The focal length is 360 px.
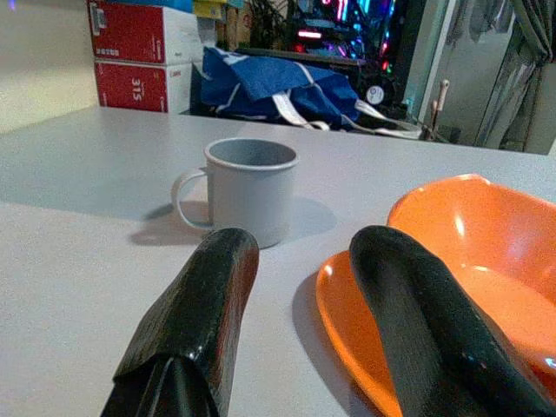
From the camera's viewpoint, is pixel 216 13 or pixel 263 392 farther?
pixel 216 13

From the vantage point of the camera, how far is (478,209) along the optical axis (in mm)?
298

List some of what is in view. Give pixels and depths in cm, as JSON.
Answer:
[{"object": "red box", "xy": [143, 87], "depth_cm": 71.5}]

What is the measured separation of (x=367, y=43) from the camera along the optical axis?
105.5 centimetres

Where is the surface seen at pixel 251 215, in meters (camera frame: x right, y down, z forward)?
(-0.024, 0.006, 0.289)

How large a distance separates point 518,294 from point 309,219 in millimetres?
187

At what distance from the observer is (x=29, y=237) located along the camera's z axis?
0.30 meters

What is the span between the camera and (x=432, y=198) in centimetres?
28.9

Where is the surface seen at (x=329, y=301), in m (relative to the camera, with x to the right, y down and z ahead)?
(0.032, 0.062, 0.234)

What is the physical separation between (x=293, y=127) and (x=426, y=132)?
31.9 cm

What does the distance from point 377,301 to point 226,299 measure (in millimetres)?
43

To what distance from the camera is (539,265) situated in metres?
0.28

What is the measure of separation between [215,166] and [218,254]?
0.21m

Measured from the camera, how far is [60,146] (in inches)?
19.96

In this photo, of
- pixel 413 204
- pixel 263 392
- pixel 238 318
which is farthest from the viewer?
pixel 413 204

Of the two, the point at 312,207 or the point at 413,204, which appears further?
the point at 312,207

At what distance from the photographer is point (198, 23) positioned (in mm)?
790

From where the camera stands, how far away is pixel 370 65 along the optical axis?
883 millimetres
